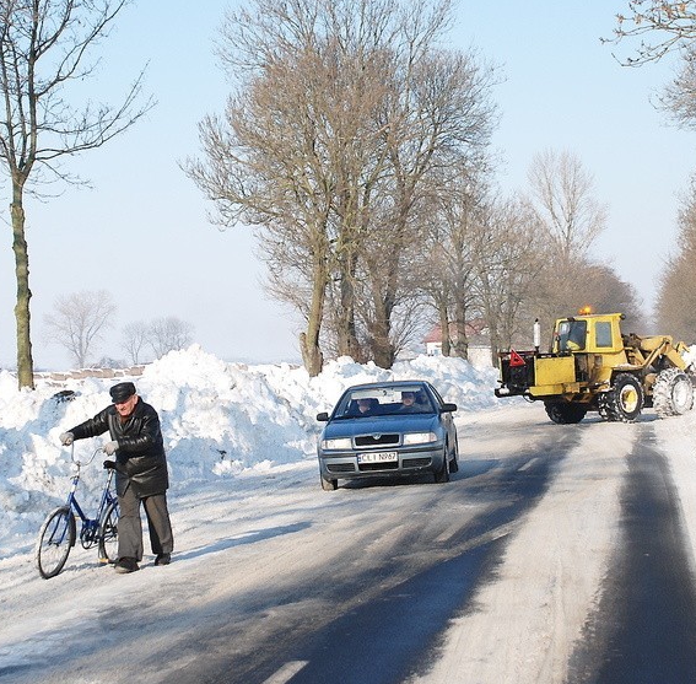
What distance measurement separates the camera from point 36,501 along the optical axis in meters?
14.2

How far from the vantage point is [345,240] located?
37.0 meters

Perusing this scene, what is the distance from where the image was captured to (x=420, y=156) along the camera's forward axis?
41850 millimetres

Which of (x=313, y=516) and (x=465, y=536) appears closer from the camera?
(x=465, y=536)

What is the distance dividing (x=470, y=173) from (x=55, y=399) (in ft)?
89.1

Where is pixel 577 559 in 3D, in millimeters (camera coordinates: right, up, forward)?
(1914, -1811, 9847)

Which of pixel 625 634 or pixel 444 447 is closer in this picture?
pixel 625 634

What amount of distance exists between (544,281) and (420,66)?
2579 centimetres

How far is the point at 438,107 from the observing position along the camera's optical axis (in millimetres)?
42740

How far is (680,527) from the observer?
11540 millimetres

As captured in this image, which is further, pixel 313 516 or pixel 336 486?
pixel 336 486

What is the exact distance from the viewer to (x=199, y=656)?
23.2 ft

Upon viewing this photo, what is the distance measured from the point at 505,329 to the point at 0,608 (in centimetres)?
5878

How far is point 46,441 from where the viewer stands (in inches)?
625

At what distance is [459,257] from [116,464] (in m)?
48.4

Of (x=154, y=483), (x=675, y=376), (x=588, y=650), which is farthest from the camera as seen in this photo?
(x=675, y=376)

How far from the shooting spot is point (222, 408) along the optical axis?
21.3 meters

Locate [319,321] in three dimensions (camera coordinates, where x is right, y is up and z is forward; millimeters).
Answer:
(-875, 648, 36630)

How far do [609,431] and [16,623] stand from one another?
18686 mm

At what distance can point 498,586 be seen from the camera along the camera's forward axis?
8822 millimetres

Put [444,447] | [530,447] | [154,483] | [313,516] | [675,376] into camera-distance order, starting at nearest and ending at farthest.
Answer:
[154,483]
[313,516]
[444,447]
[530,447]
[675,376]

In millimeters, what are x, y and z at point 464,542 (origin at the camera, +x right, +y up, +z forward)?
(1089, -1868, 11034)

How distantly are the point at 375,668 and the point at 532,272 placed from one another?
5644 centimetres
